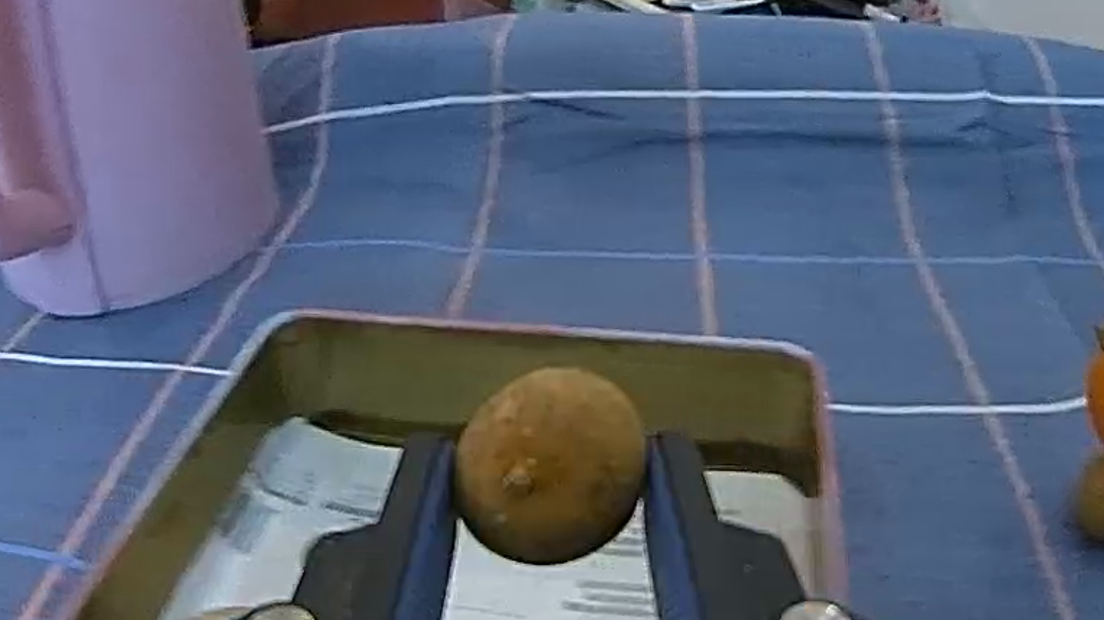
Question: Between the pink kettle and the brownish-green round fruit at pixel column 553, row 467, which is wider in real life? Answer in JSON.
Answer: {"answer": "pink kettle"}

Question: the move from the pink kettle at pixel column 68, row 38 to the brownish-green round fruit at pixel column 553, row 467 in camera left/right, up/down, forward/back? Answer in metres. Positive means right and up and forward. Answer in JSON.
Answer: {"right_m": 0.171, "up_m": -0.099, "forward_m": -0.167}

